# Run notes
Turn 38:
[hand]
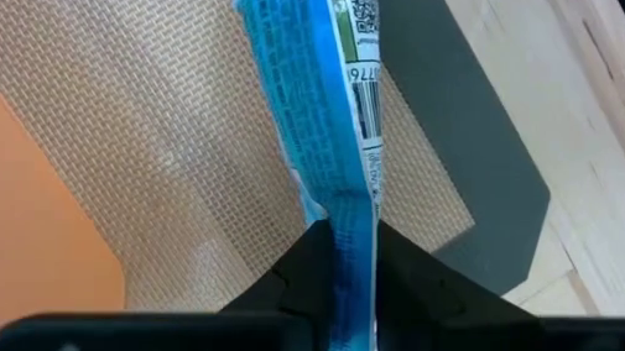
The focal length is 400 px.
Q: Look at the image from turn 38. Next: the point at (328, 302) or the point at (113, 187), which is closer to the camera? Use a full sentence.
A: From the camera's viewpoint, the closer of the point at (328, 302) and the point at (113, 187) is the point at (328, 302).
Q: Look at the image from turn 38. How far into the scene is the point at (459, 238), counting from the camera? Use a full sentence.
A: In camera coordinates, the point at (459, 238) has a depth of 0.132 metres.
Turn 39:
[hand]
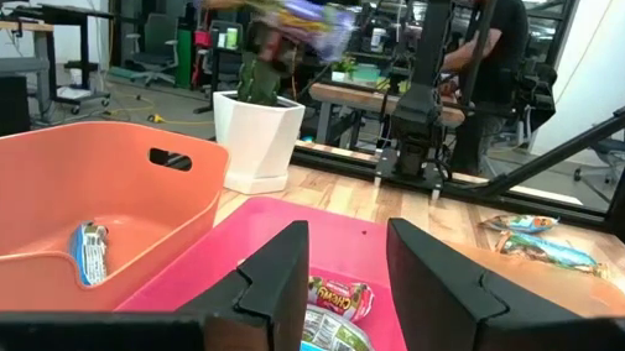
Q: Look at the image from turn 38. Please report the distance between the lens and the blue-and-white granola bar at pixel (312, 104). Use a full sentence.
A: The estimated depth of the blue-and-white granola bar at pixel (312, 104) from the camera is 0.096 metres.
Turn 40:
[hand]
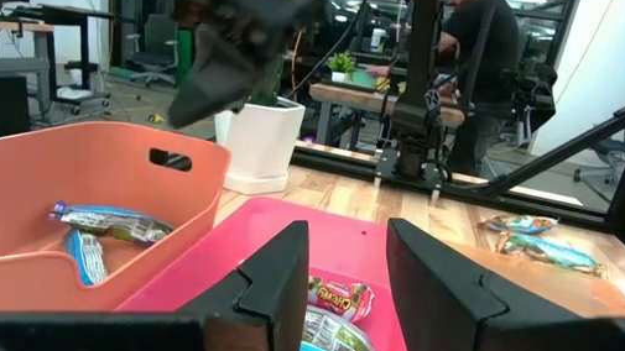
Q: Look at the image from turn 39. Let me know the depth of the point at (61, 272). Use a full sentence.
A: The point at (61, 272) appears at a camera distance of 0.233 metres.
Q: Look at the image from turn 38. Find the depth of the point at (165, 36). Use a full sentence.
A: From the look of it, the point at (165, 36) is 0.118 metres from the camera.
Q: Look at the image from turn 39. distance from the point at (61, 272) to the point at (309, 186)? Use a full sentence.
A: From the point at (61, 272) to the point at (309, 186) it is 0.542 metres.
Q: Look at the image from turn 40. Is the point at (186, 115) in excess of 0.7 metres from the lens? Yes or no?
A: No.
